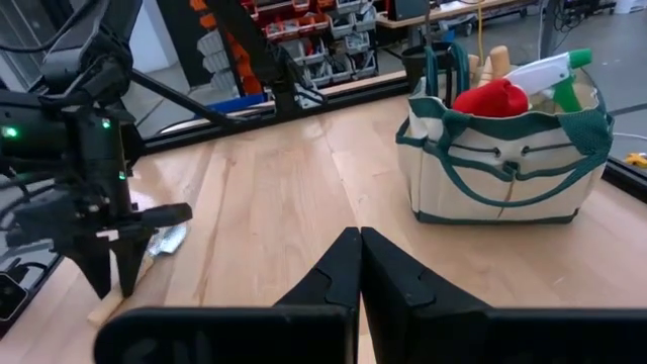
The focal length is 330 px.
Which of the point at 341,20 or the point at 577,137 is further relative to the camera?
the point at 341,20

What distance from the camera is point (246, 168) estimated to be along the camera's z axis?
60.3cm

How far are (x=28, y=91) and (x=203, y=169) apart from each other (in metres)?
0.32

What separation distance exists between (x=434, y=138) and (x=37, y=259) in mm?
566

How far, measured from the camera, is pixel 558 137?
265 millimetres

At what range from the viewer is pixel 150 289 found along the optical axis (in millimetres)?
384

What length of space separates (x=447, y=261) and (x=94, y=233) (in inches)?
14.55

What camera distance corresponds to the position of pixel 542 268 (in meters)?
0.31

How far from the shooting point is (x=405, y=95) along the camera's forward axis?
764 mm

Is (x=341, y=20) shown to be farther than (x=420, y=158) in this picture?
Yes

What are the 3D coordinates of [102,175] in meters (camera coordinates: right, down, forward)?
(-0.232, -0.008, 0.338)

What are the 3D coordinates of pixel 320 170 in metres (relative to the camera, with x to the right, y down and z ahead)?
(-0.007, -0.021, 0.543)

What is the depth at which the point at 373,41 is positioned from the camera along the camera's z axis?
7.597ft

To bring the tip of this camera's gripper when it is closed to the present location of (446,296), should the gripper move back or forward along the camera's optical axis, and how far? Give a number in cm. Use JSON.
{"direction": "back", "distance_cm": 4.8}

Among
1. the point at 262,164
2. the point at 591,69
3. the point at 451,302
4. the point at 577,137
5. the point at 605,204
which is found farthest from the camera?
the point at 591,69

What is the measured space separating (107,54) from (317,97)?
0.48 m

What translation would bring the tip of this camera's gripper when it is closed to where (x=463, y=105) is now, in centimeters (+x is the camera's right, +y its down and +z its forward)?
(12.0, -9.2, 19.8)

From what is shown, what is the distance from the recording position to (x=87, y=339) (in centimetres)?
34.0

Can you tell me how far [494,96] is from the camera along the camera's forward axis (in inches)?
11.09

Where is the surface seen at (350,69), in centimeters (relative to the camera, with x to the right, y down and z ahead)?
(18.2, -82.5, 236.6)

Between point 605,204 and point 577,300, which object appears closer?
point 577,300

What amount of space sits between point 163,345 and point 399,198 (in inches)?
16.53

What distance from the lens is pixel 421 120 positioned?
0.34 metres

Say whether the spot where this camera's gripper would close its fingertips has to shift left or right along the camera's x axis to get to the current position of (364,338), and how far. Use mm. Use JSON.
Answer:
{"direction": "right", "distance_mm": 24}

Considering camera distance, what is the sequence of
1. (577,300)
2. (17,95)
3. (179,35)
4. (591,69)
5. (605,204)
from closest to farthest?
(577,300), (17,95), (605,204), (591,69), (179,35)

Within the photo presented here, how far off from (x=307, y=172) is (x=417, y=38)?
7.634 ft

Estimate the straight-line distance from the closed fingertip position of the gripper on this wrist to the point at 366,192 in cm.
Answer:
35.9
